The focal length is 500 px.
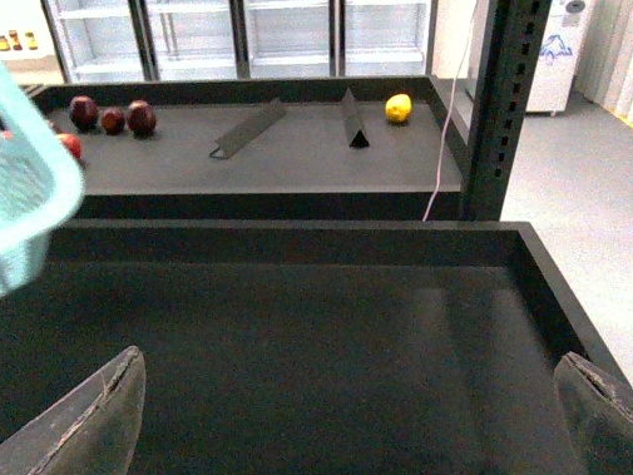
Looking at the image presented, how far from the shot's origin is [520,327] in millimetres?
675

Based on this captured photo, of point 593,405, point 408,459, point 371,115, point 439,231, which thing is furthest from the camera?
point 371,115

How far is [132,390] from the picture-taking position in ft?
0.293

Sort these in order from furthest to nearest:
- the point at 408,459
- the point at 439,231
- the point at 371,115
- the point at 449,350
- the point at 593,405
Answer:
the point at 371,115, the point at 439,231, the point at 449,350, the point at 408,459, the point at 593,405

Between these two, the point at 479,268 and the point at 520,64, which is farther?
the point at 479,268

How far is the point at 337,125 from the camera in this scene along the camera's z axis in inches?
53.39

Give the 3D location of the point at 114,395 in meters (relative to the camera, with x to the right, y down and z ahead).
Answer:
(-0.034, 0.027, 0.082)

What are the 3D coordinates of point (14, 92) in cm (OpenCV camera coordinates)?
(-21.6, -10.4, 35.4)

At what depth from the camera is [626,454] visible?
0.080m

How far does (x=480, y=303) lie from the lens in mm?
720

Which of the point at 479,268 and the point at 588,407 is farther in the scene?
the point at 479,268

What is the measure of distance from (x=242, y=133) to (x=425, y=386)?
2.910 feet

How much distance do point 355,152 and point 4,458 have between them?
1.158m

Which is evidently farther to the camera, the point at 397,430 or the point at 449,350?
the point at 449,350

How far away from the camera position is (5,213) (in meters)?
0.444

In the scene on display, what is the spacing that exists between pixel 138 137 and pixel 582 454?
1374 millimetres

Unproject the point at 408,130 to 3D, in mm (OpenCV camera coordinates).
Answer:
(237, -276, 1310)

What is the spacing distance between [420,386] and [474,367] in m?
0.076

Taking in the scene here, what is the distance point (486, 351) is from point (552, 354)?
3.09 inches

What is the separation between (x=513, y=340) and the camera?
0.654 meters

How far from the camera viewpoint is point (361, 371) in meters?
0.615

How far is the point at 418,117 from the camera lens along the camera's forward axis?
139.7cm

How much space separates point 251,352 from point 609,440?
591 millimetres
